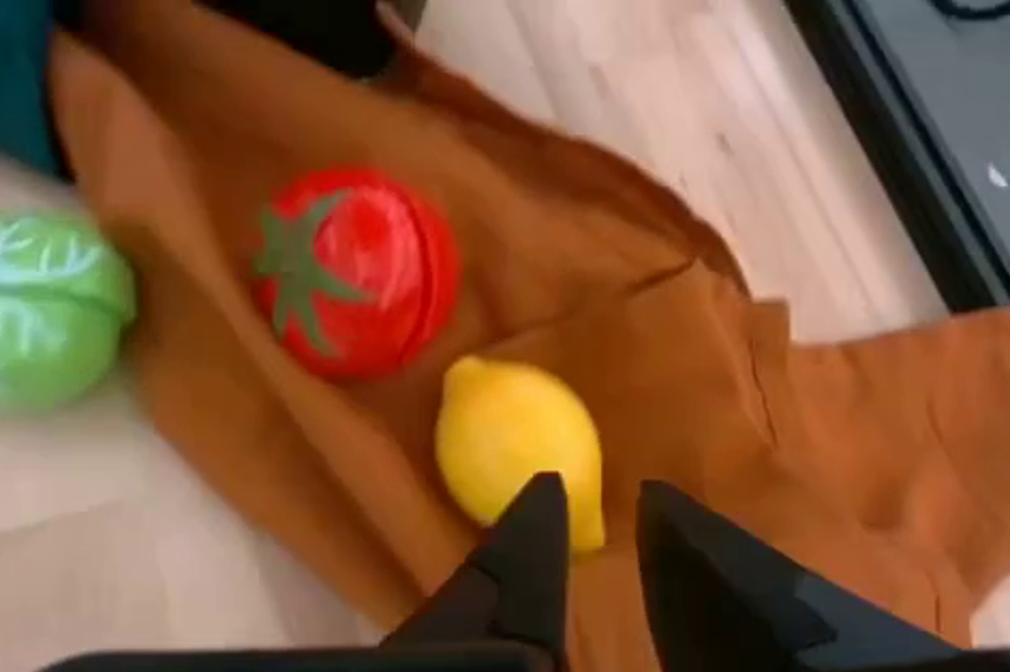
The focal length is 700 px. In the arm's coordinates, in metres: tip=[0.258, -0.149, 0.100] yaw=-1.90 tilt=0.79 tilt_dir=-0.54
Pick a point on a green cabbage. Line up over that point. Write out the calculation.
Green cabbage: pixel (13, 309)
Where the gripper would land: (491, 589)
Offset right in the image: about -0.123 m
Offset up in the image: about 0.055 m
Image right, in the arm's axes = (cos(yaw), sin(yaw)) = (cos(-1.90), sin(-1.90)) = (-0.323, -0.946)
Image up, in the arm's axes = (-sin(yaw), cos(yaw)) = (0.946, -0.323)
Move = offset right * image right + offset up * image up = -0.123 * (-0.323, -0.946) + 0.055 * (0.946, -0.323) = (0.092, 0.099) m
New position = tip + move = (0.258, -0.149) + (0.092, 0.099) = (0.350, -0.050) m
Distance to move = sqrt(0.092^2 + 0.099^2) = 0.135 m
Lined up already (within 0.02 m)? 0.135 >= 0.02, so no
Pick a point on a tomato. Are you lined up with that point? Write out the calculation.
Tomato: pixel (356, 270)
Where the gripper would land: (491, 589)
Offset right in the image: about -0.045 m
Offset up in the image: about 0.067 m
Image right, in the arm's axes = (cos(yaw), sin(yaw)) = (cos(-1.90), sin(-1.90)) = (-0.323, -0.946)
Image up, in the arm's axes = (-sin(yaw), cos(yaw)) = (0.946, -0.323)
Move = offset right * image right + offset up * image up = -0.045 * (-0.323, -0.946) + 0.067 * (0.946, -0.323) = (0.078, 0.021) m
New position = tip + move = (0.258, -0.149) + (0.078, 0.021) = (0.336, -0.128) m
Distance to move = sqrt(0.078^2 + 0.021^2) = 0.081 m
Lined up (within 0.02 m)? 0.081 >= 0.02, so no
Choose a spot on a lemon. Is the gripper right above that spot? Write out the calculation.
Lemon: pixel (516, 435)
Where the gripper would land: (491, 589)
Offset right in the image: about -0.002 m
Offset up in the image: about 0.033 m
Image right, in the arm's axes = (cos(yaw), sin(yaw)) = (cos(-1.90), sin(-1.90)) = (-0.323, -0.946)
Image up, in the arm's axes = (-sin(yaw), cos(yaw)) = (0.946, -0.323)
Move = offset right * image right + offset up * image up = -0.002 * (-0.323, -0.946) + 0.033 * (0.946, -0.323) = (0.032, -0.009) m
New position = tip + move = (0.258, -0.149) + (0.032, -0.009) = (0.290, -0.158) m
Distance to move = sqrt(0.032^2 + (-0.009)^2) = 0.033 m
Lined up (within 0.02 m)? 0.033 >= 0.02, so no
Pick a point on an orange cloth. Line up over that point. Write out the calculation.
Orange cloth: pixel (854, 426)
Where the gripper would land: (491, 589)
Offset right in the image: about 0.124 m
Offset up in the image: about 0.056 m
Image right, in the arm's axes = (cos(yaw), sin(yaw)) = (cos(-1.90), sin(-1.90)) = (-0.323, -0.946)
Image up, in the arm's axes = (-sin(yaw), cos(yaw)) = (0.946, -0.323)
Move = offset right * image right + offset up * image up = 0.124 * (-0.323, -0.946) + 0.056 * (0.946, -0.323) = (0.013, -0.135) m
New position = tip + move = (0.258, -0.149) + (0.013, -0.135) = (0.271, -0.284) m
Distance to move = sqrt(0.013^2 + (-0.135)^2) = 0.136 m
Lined up already (within 0.02 m)? 0.136 >= 0.02, so no
